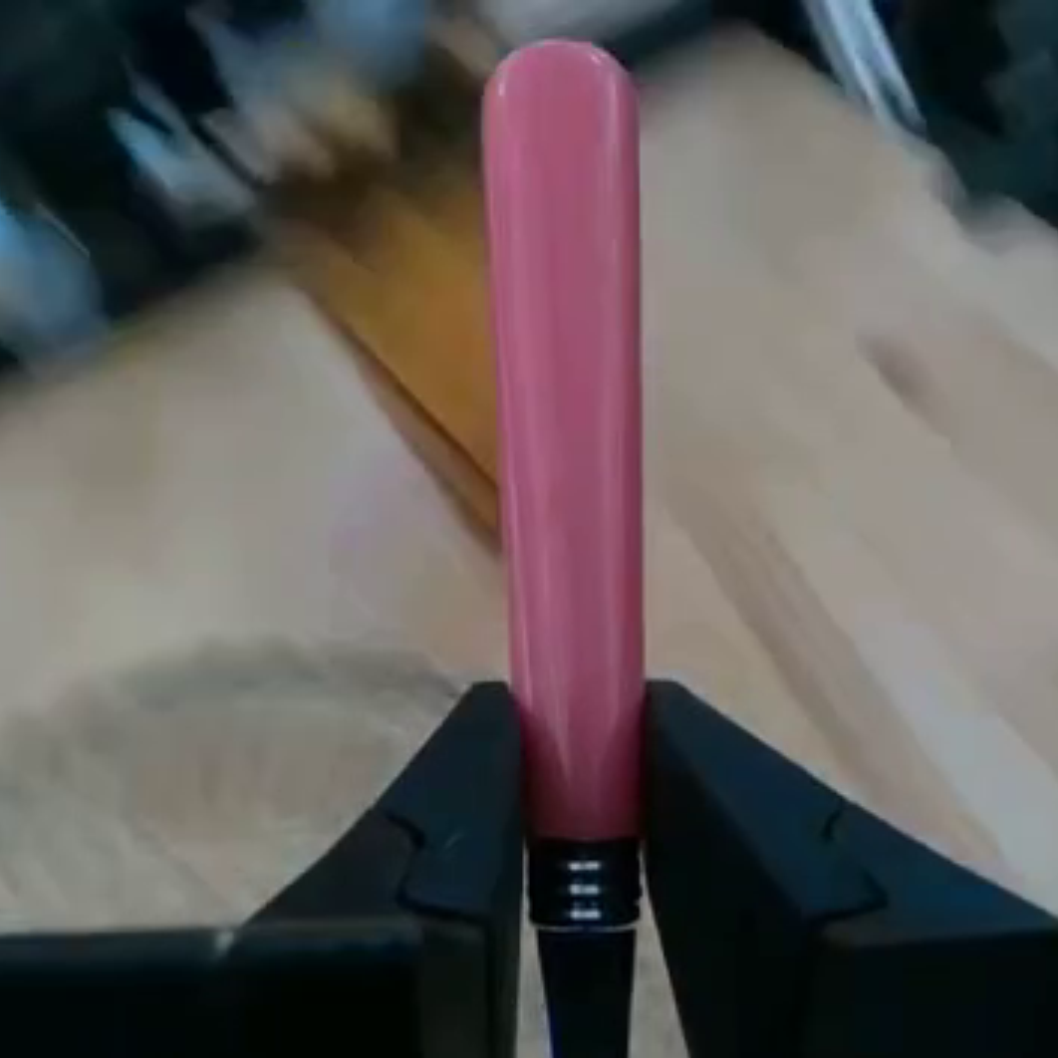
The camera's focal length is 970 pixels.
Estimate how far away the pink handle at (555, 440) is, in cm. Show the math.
True span ≈ 1.4 cm
Edge pixels: (504, 442), (642, 439)
Apparent span = sqrt((642 - 504)^2 + (442 - 439)^2) = 138 px
Distance = focal length * true span / apparent span = 970 * 1.4 / 138 = 9.8 cm
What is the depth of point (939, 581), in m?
0.29
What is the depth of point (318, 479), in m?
0.40
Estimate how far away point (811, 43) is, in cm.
49.0
